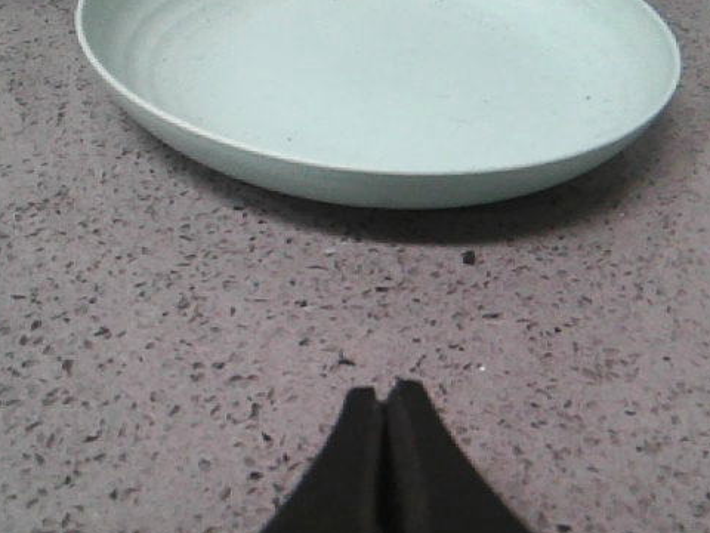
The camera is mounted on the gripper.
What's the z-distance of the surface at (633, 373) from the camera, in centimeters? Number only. 17.1
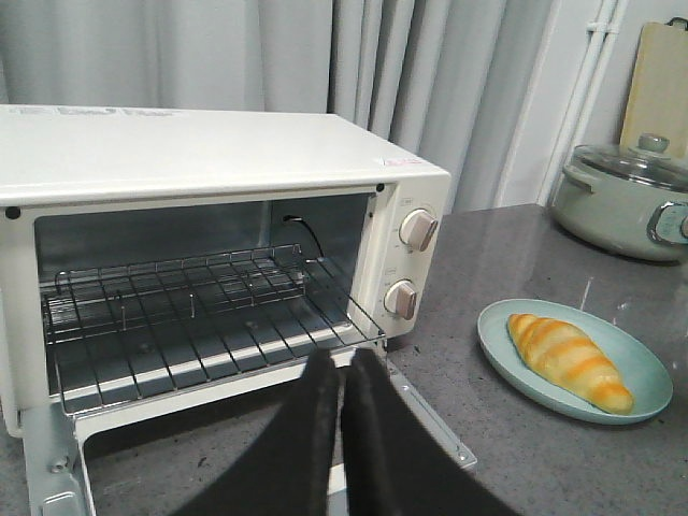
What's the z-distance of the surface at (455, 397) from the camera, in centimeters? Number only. 49.5
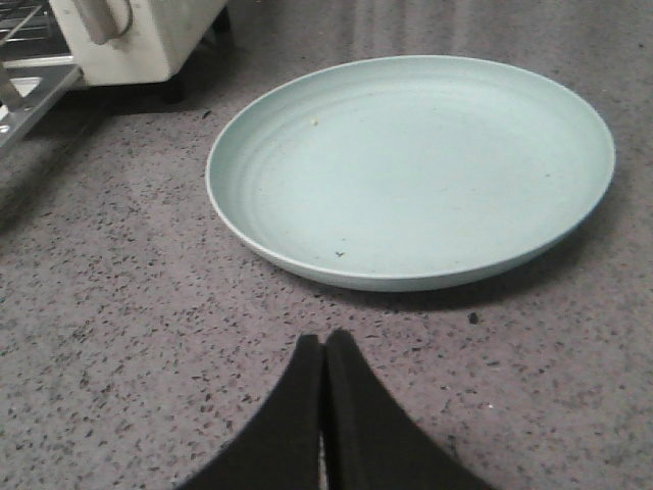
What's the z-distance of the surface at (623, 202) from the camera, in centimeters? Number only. 24.6
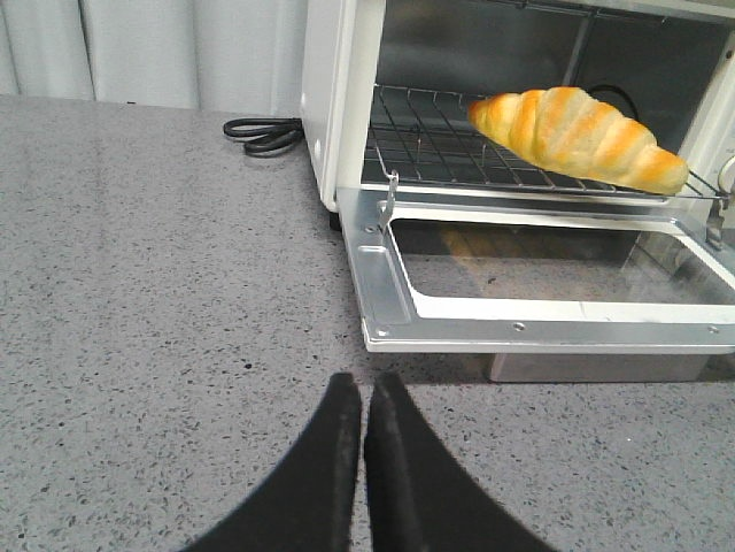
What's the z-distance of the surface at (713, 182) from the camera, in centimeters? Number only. 44.9
